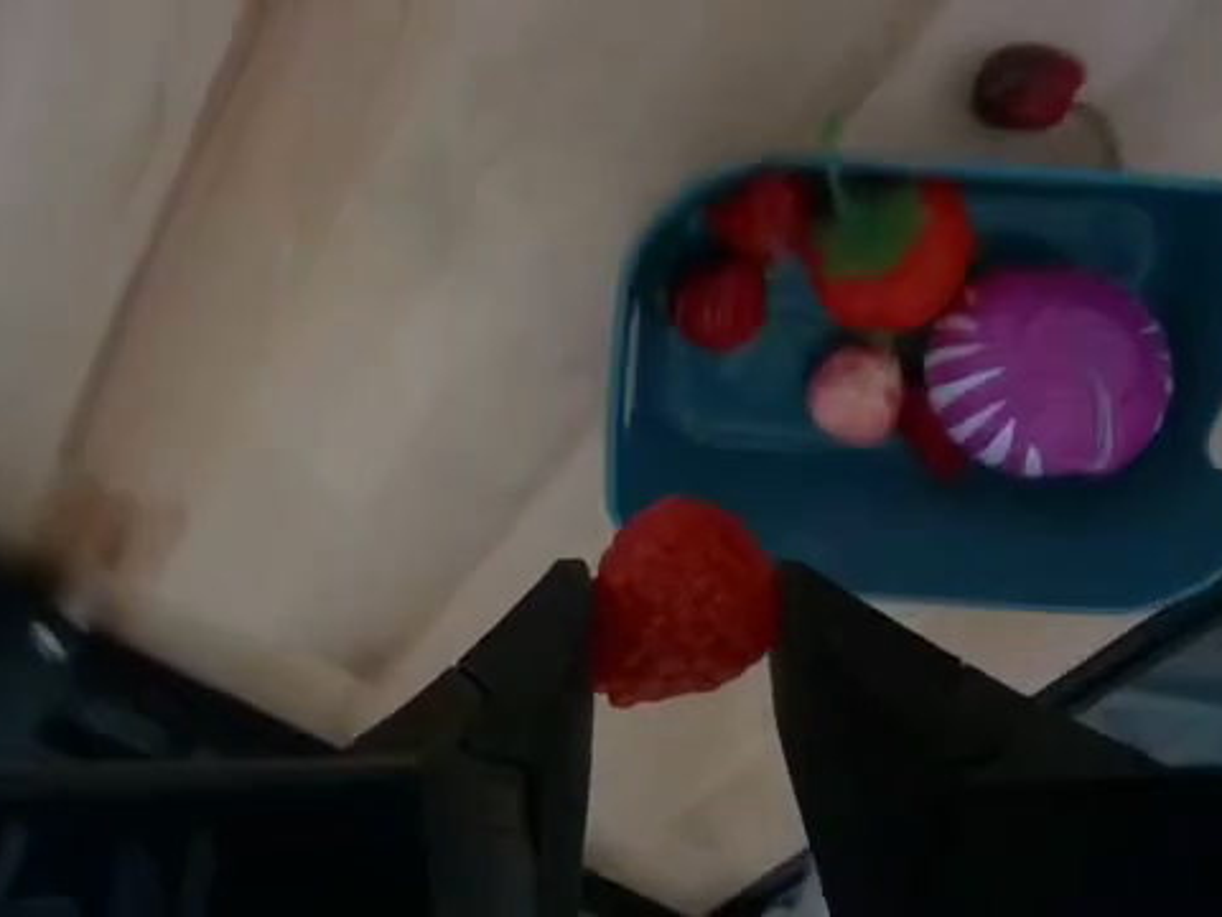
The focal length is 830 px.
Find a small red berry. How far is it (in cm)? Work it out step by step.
Location: (1032, 77)
Endpoints: (973, 86), (1080, 86)
Size in pixels = 1080 - 973 = 107 px
True size ≈ 2.3 cm
Depth = focal length * true size / size in pixels = 830 * 2.3 / 107 = 17.8 cm
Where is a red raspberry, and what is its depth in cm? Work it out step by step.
Location: (686, 615)
Endpoints: (686, 500), (686, 691)
Size in pixels = 691 - 500 = 191 px
True size ≈ 2.4 cm
Depth = focal length * true size / size in pixels = 830 * 2.4 / 191 = 10.4 cm
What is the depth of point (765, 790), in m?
0.35
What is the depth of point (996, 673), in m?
0.30
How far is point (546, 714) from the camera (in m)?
0.07
